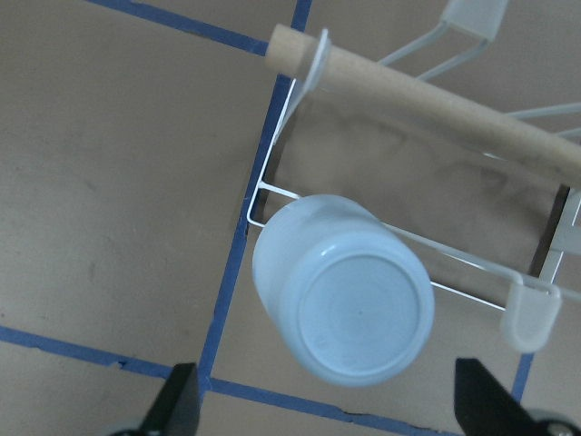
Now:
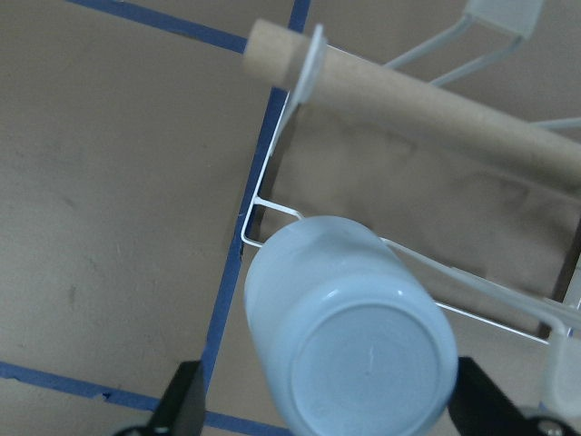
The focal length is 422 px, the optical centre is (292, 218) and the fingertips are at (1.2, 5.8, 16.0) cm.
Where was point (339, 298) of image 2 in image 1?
[337, 250]
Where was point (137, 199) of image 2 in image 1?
[152, 183]
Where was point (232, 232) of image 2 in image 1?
[239, 214]
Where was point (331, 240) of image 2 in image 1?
[330, 210]
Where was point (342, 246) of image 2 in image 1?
[339, 214]
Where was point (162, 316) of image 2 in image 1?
[173, 291]
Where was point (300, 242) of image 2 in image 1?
[304, 212]
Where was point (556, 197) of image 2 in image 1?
[530, 184]
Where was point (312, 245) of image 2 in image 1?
[315, 213]
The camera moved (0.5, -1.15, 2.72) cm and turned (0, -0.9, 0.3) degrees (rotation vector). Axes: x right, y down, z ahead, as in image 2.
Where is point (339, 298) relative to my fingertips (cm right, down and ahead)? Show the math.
Same point in image 1: (337, 250)
Lens distortion: small
Without the rotation = (337, 250) rotated by (0, 0.9, -0.3) degrees = (344, 250)
Disparity in y = 250 - 298 = -48 px
Pixels from centre = 250 - 218 = 32 px
Depth = (focal length * move down - pixels from centre * move ahead) / disparity = (422 * (-1.15) - 32 * 2.72) / (-48) = (-485.3 - 87.04) / (-48) = -572.34 / (-48) = 11.9 cm
Right of the camera = (x - centre x) * depth / focal length = (339 - 292) * 11.9 / 422 = 1.3 cm
Down from the camera = (y - centre y) * depth / focal length = (298 - 218) * 11.9 / 422 = 2.3 cm
Offset = (right, down, depth) - fingertips = (1.3, 2.3, 11.9) - (1.2, 5.8, 16.0) = (0.1, -3.5, -4.1) cm
If I closed now, would that point be between the fingertips? no
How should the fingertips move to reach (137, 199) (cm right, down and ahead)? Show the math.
Same point in image 1: (152, 183)
Lens distortion: small
Without the rotation = (152, 183) rotated by (0, 0.9, -0.3) degrees = (159, 184)
Disparity in x = 159 - 137 = 22 px
Pixels from centre = 159 - 292 = -133 px
Depth = (focal length * move right - pixels from centre * move ahead) / disparity = (422 * 0.5 - (-133) * 2.72) / 22 = (211 - (-361.76)) / 22 = 572.76 / 22 = 26.0 cm
Right of the camera = (x - centre x) * depth / focal length = (137 - 292) * 26.0 / 422 = -9.5 cm
Down from the camera = (y - centre y) * depth / focal length = (199 - 218) * 26.0 / 422 = -1.2 cm
Offset = (right, down, depth) - fingertips = (-9.5, -1.2, 26.0) - (1.2, 5.8, 16.0) = (-10.7, -7.0, 10.0) cm
If I closed now, would that point be between the fingertips? no
